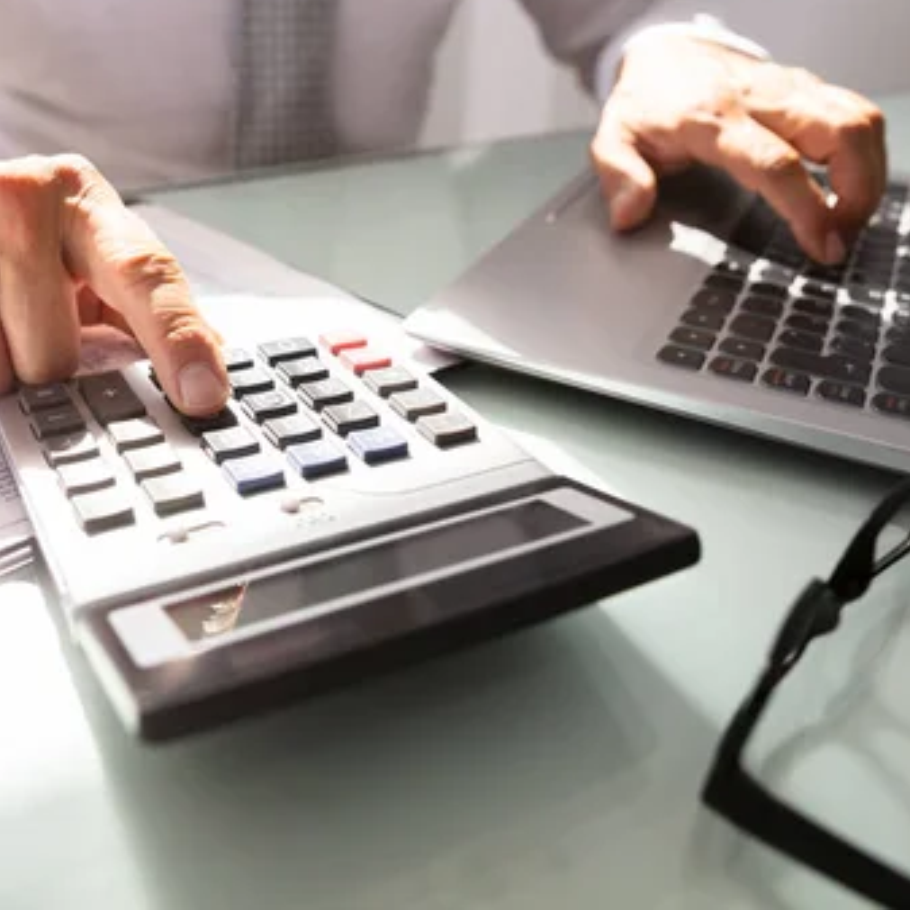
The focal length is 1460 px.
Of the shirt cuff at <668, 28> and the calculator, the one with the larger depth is the shirt cuff.
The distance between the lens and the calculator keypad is 404 millimeters.
